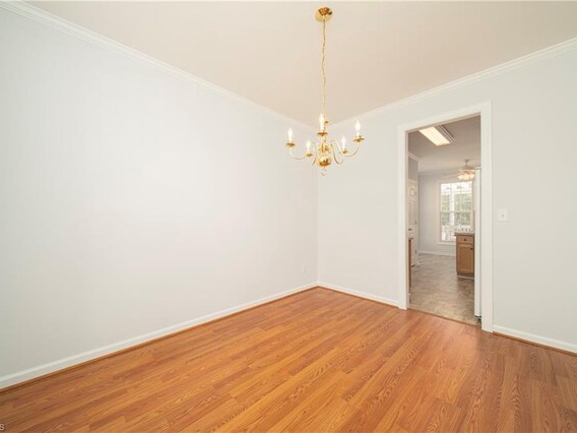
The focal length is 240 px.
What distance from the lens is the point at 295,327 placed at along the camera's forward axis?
8.95 ft

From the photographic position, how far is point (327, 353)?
2222 millimetres

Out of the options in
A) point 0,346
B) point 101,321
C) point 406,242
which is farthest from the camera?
point 406,242

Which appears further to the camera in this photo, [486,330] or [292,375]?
[486,330]

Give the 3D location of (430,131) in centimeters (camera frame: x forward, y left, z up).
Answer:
(436, -258, 154)

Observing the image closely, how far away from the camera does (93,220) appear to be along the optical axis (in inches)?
81.7

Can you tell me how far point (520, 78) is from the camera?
2451mm

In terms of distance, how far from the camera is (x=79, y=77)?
203 cm

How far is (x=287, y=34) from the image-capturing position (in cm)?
208

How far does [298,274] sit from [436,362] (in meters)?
2.24

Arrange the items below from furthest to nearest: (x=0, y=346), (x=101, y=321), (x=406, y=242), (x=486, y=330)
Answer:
1. (x=406, y=242)
2. (x=486, y=330)
3. (x=101, y=321)
4. (x=0, y=346)

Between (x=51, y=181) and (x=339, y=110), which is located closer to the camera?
(x=51, y=181)

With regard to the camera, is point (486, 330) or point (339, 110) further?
point (339, 110)

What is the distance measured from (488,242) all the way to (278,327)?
2.49m

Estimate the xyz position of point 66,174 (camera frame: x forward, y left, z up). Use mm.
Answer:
(1952, 1826, 347)

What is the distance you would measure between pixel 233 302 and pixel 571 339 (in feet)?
11.2

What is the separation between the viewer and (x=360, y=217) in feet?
12.4

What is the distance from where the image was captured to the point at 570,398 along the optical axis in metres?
1.65

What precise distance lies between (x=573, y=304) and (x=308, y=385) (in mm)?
2523

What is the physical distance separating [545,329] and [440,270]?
142 inches

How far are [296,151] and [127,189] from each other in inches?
98.9

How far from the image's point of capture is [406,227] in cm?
329

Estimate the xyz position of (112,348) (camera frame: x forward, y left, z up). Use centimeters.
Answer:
(216, 161, -120)
